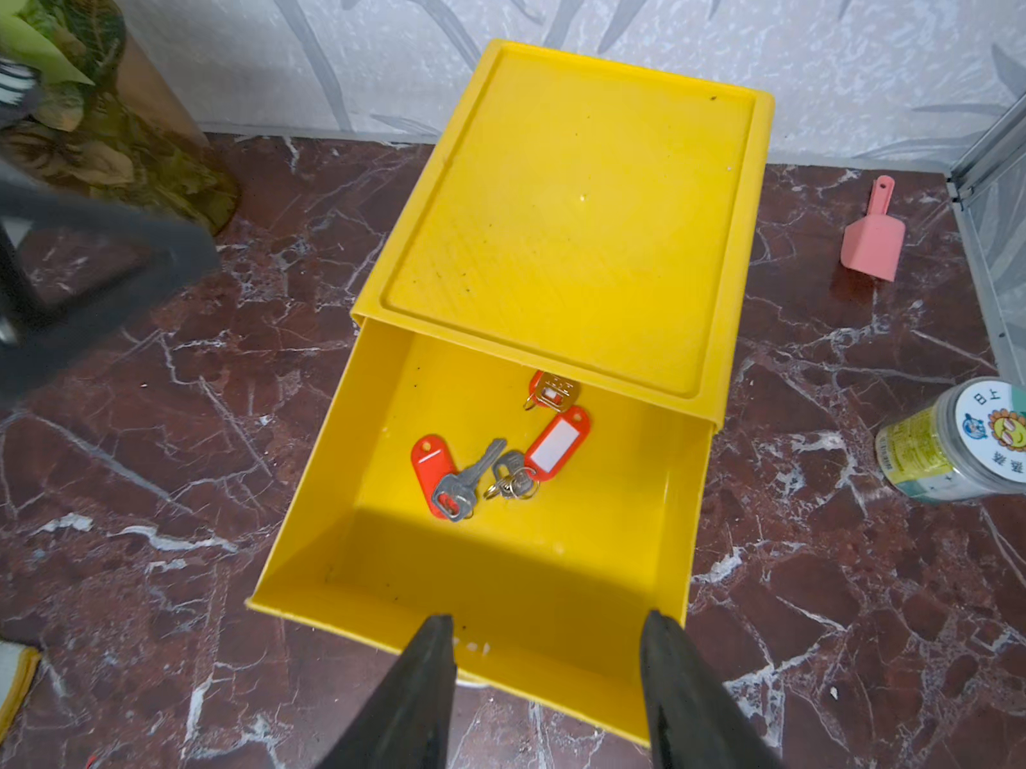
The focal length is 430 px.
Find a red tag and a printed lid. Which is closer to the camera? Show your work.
Red tag: pixel (558, 441), depth: about 26.0 cm
Printed lid: pixel (1011, 434), depth: about 32.8 cm
Compare the depths: 26.0 < 32.8
Closer to the camera: red tag
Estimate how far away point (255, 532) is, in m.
0.401
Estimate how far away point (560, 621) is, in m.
0.236
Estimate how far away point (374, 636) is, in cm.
18.3
